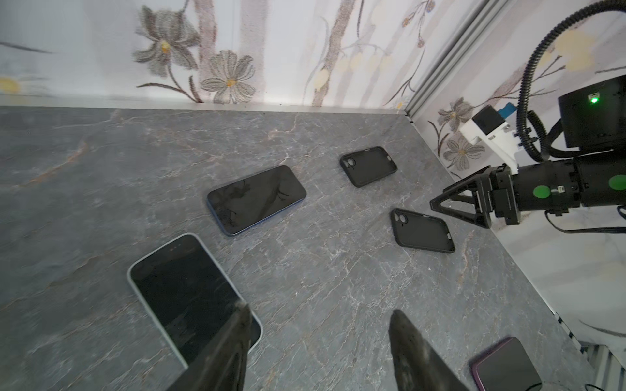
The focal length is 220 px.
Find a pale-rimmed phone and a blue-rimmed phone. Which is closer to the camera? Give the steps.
Pale-rimmed phone: pixel (189, 294), depth ~ 24.2 cm
Blue-rimmed phone: pixel (256, 199), depth ~ 33.5 cm
Compare the depths: 24.2 < 33.5
Closer: pale-rimmed phone
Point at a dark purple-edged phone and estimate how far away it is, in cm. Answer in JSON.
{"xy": [506, 366], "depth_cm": 36.0}
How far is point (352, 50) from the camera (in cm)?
50.3
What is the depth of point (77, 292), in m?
0.216
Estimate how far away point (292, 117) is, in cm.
48.4
